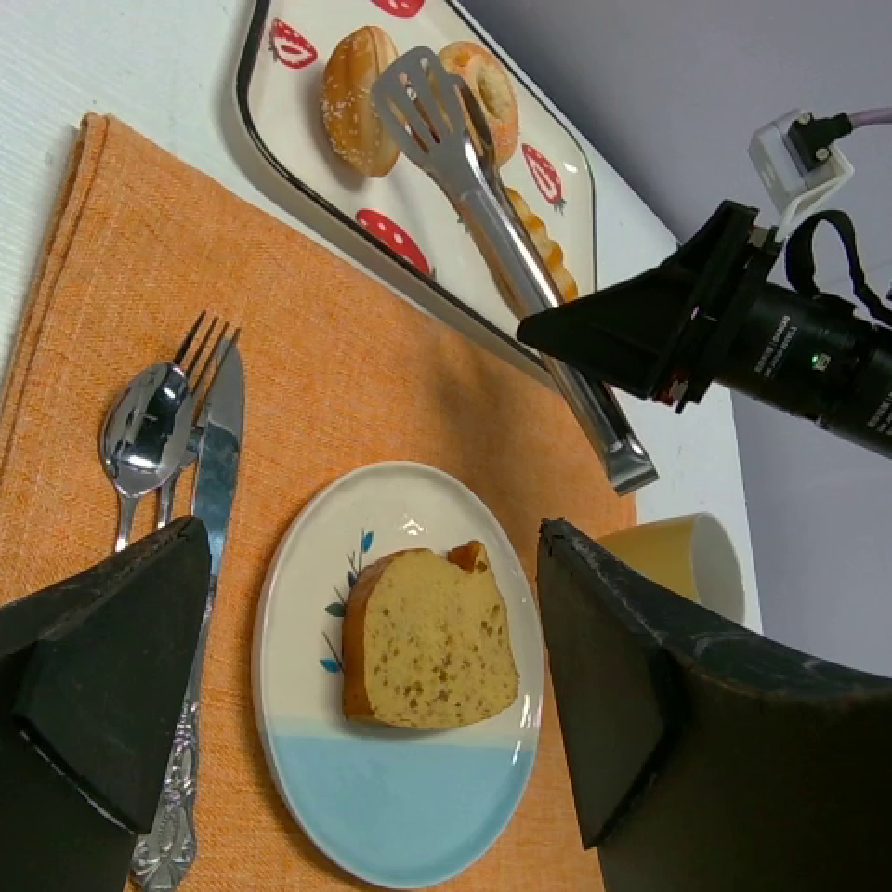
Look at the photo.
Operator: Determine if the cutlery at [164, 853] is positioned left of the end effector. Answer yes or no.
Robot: yes
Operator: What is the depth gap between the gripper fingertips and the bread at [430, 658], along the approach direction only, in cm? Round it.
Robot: 7 cm
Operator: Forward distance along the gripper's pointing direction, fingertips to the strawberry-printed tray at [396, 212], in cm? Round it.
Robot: 34 cm
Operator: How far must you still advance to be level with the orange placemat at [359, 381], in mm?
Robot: 202 mm
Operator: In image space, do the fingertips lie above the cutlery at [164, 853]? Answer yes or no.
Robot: yes
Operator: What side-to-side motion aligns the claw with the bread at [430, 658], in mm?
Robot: 21 mm to the right
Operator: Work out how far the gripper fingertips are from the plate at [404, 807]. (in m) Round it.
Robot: 0.25 m
